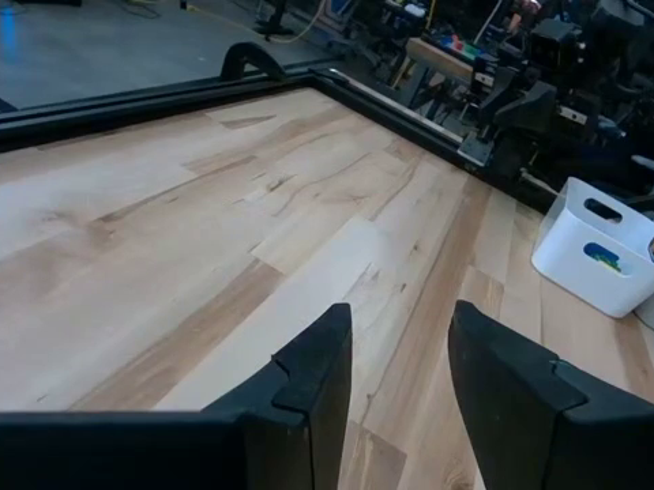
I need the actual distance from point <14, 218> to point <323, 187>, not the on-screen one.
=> 285 mm
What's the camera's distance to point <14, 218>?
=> 302 mm
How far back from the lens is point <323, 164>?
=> 547 mm
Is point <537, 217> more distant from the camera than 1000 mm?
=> no
